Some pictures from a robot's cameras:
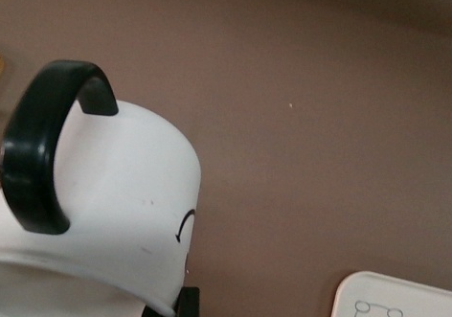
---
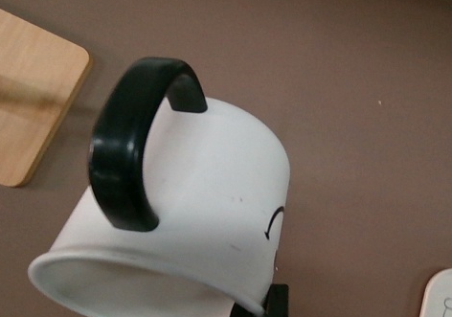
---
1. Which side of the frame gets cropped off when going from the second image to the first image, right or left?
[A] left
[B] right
A
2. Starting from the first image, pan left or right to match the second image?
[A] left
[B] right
A
